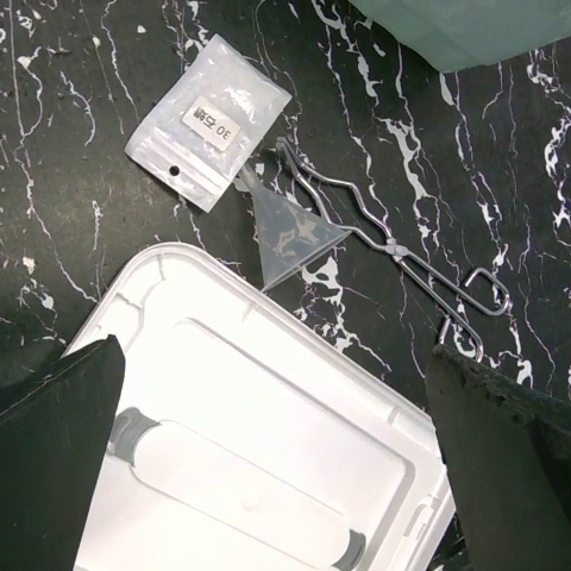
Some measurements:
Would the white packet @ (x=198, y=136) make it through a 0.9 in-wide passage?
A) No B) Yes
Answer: A)
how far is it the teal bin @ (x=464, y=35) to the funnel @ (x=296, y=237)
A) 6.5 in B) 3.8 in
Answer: A)
